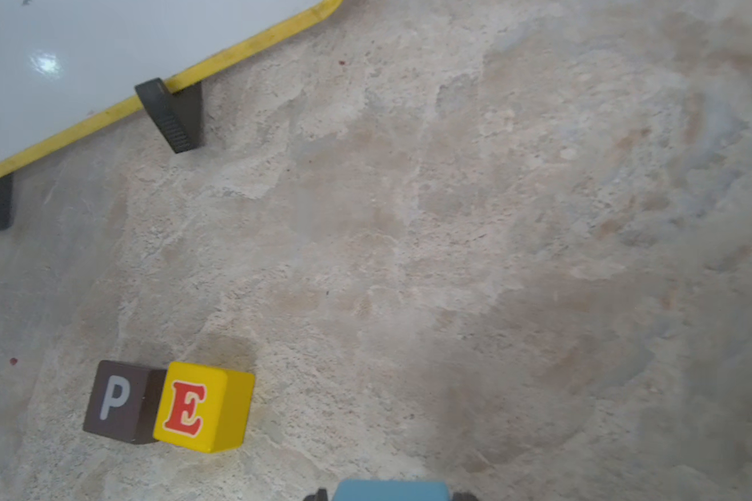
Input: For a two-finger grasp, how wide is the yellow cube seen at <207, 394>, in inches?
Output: It's about 1.4 inches across.
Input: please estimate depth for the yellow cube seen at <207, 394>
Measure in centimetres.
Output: The camera is 15.5 centimetres from the yellow cube seen at <207, 394>.
